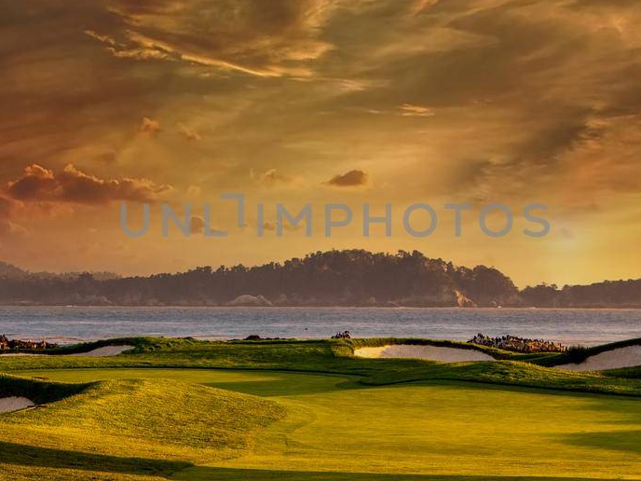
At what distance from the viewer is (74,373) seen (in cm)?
3676

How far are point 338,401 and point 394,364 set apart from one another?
43.9ft

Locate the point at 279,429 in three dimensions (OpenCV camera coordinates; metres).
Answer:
(-0.85, 3.90, 20.88)

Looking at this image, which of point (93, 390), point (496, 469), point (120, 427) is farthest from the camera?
point (93, 390)

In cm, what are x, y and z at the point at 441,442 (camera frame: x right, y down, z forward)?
(239, 399, 1999)

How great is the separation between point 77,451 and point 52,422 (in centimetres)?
411

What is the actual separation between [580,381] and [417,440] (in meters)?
14.1

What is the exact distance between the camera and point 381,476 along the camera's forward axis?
1489 cm

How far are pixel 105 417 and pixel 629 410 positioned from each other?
45.8 ft

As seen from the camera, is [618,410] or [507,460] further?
[618,410]

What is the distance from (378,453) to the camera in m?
18.1

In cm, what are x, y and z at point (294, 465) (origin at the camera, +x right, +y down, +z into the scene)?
(-40, 355, 1599)

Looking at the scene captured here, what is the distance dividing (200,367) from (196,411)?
63.9 ft

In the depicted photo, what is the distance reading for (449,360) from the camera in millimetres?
53351

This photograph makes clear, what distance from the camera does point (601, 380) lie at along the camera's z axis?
109ft

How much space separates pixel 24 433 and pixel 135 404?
5.67 meters

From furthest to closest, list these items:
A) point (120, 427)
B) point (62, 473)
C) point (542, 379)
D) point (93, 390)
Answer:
1. point (542, 379)
2. point (93, 390)
3. point (120, 427)
4. point (62, 473)

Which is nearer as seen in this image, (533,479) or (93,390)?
(533,479)

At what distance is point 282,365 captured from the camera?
41755 millimetres

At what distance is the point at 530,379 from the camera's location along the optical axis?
32.9 m

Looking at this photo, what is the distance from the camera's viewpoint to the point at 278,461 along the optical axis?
648 inches

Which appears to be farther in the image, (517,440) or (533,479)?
(517,440)

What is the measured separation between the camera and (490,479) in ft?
48.7
